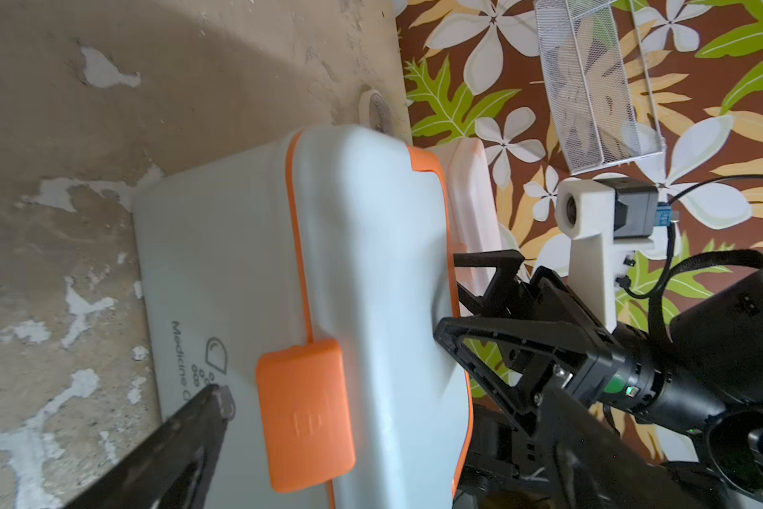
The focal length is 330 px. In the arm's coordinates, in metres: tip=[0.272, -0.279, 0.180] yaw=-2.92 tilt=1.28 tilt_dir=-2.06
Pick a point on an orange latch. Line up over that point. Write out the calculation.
Orange latch: pixel (305, 416)
Going straight down, the gripper lands at: (71, 381)
Gap right in the picture ≈ 0.015 m
Gap up in the picture ≈ -0.007 m
Picture right, in the arm's axes = (cos(yaw), sin(yaw)) = (cos(-2.92), sin(-2.92)) = (-0.976, -0.220)
Picture up, in the arm's axes = (-sin(yaw), cos(yaw)) = (0.220, -0.976)
Move = gap right * picture right + gap up * picture up = 0.015 * (-0.976, -0.220) + (-0.007) * (0.220, -0.976) = (-0.016, 0.004) m
Target = tip + move = (0.272, -0.279) + (-0.016, 0.004) = (0.256, -0.275) m
Length of the move = sqrt((-0.016)^2 + 0.004^2) = 0.016 m
Already lined up (within 0.02 m)? 0.016 < 0.02, so yes
